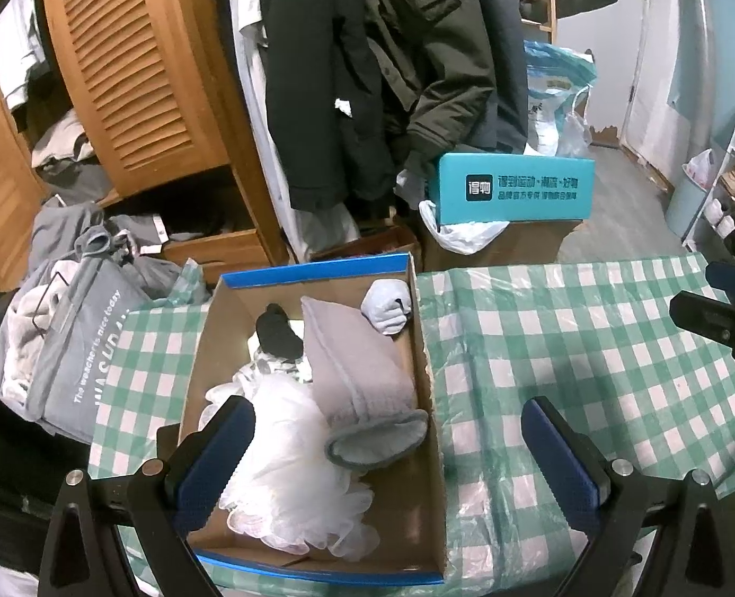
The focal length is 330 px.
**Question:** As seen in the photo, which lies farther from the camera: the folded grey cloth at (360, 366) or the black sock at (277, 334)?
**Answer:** the black sock

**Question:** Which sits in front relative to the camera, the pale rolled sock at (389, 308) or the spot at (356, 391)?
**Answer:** the spot at (356, 391)

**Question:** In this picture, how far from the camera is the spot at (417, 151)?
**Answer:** 53.6 centimetres

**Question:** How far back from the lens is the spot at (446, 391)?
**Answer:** 34.6 centimetres

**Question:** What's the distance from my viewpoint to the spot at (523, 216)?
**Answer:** 57.1 centimetres

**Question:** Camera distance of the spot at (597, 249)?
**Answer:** 92.6 centimetres

